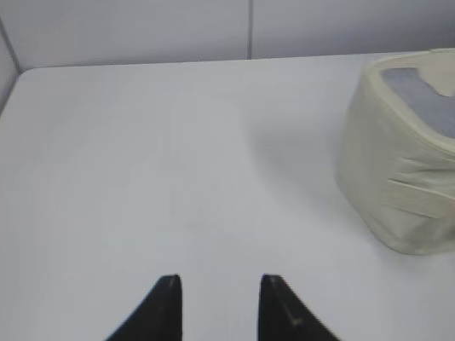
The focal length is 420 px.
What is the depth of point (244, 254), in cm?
42.7
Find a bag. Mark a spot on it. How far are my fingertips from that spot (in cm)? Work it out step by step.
Where the fingertips would meet: pixel (218, 301), depth ≈ 12.0 cm
Bag: pixel (415, 153), depth ≈ 34.4 cm
Ahead = object depth - fingertip depth = 34.4 - 12.0 = 22.4 cm
Right of the fingertips ≈ 16.4 cm
Down from the fingertips ≈ -6.2 cm
Distance = sqrt(ahead^2 + right^2 + down^2) = sqrt(22.4^2 + 16.4^2 + (-6.2)^2) = 28.4 cm
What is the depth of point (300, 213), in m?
0.464
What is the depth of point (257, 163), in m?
0.522
